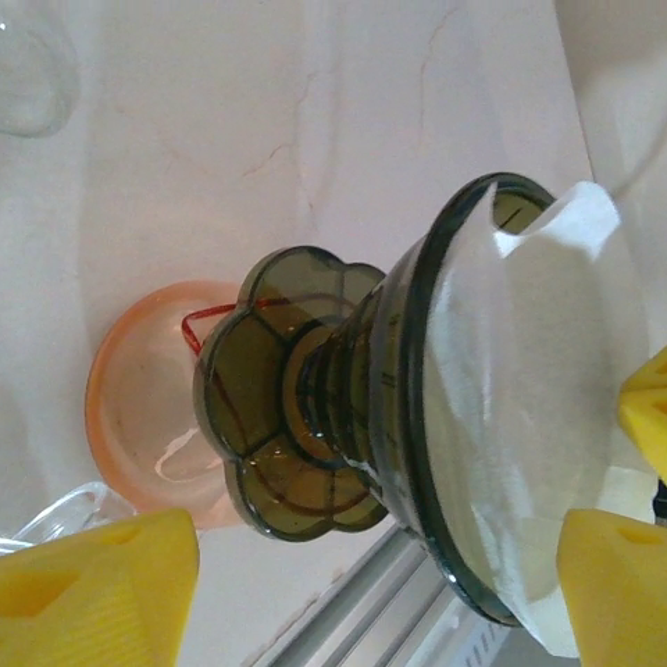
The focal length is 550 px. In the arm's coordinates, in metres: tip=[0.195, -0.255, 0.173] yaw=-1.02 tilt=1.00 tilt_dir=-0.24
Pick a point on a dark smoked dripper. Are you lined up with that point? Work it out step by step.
Dark smoked dripper: pixel (342, 403)
Going straight down, the gripper lands at: (59, 482)
Gap right in the picture ≈ 0.024 m
Gap up in the picture ≈ 0.024 m
Picture right, in the arm's axes = (cos(yaw), sin(yaw)) = (cos(-1.02), sin(-1.02)) = (0.523, -0.852)
Picture up, in the arm's axes = (-sin(yaw), cos(yaw)) = (0.852, 0.523)
Move = gap right × picture right + gap up × picture up = 0.024 × (0.523, -0.852) + 0.024 × (0.852, 0.523) = (0.033, -0.008) m
New position = tip + move = (0.195, -0.255) + (0.033, -0.008) = (0.228, -0.263) m
Distance to move = √(0.033² + (-0.008)²) = 0.034 m
Lined up (within 0.02 m)? 0.034 ≥ 0.02, so no
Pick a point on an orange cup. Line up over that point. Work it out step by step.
Orange cup: pixel (147, 417)
Going straight down, the gripper lands at: (59, 482)
Gap right in the picture ≈ 0.031 m
Gap up in the picture ≈ 0.023 m
Picture right, in the arm's axes = (cos(yaw), sin(yaw)) = (cos(-1.02), sin(-1.02)) = (0.523, -0.852)
Picture up, in the arm's axes = (-sin(yaw), cos(yaw)) = (0.852, 0.523)
Move = gap right × picture right + gap up × picture up = 0.031 × (0.523, -0.852) + 0.023 × (0.852, 0.523) = (0.036, -0.014) m
New position = tip + move = (0.195, -0.255) + (0.036, -0.014) = (0.231, -0.269) m
Distance to move = √(0.036² + (-0.014)²) = 0.039 m
Lined up to begin with (within 0.02 m)? 0.039 ≥ 0.02, so no
